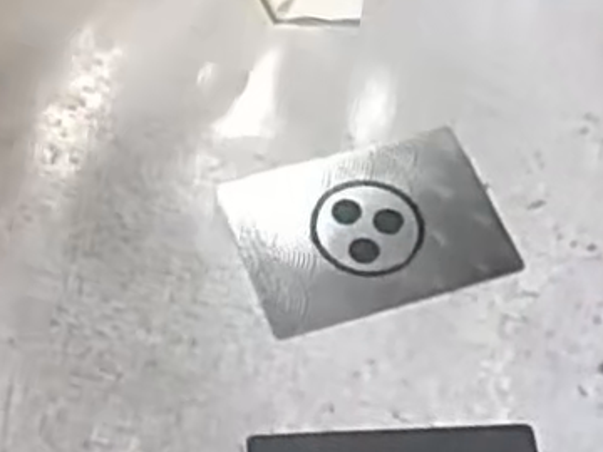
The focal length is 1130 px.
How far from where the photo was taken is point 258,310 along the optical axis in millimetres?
373

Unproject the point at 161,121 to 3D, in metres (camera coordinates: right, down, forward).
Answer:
(-0.051, -0.038, 0.416)

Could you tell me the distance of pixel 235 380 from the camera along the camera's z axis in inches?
14.02

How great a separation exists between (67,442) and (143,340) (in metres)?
0.042

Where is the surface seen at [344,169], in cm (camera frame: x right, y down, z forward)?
(1.4, -1.9, 39.7)

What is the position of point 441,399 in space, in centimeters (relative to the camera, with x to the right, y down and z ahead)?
(4.3, 5.4, 35.6)

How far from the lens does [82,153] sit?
1.339 ft

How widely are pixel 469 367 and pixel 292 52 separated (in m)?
0.143

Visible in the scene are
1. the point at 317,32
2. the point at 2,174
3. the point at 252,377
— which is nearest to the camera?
the point at 252,377

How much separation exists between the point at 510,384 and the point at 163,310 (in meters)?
0.113

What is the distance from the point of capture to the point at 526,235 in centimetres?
39.4

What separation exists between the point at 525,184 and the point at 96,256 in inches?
5.89

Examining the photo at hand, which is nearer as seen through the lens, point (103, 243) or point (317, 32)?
point (103, 243)

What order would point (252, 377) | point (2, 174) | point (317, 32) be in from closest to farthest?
1. point (252, 377)
2. point (2, 174)
3. point (317, 32)

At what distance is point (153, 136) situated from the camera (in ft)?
1.349

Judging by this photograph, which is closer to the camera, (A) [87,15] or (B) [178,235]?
(B) [178,235]

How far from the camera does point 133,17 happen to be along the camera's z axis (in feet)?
1.444

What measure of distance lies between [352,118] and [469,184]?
0.049m

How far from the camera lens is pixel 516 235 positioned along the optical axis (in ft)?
1.295

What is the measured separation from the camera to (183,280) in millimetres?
375

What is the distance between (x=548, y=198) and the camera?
0.403 meters

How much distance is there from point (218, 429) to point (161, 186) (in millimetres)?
96
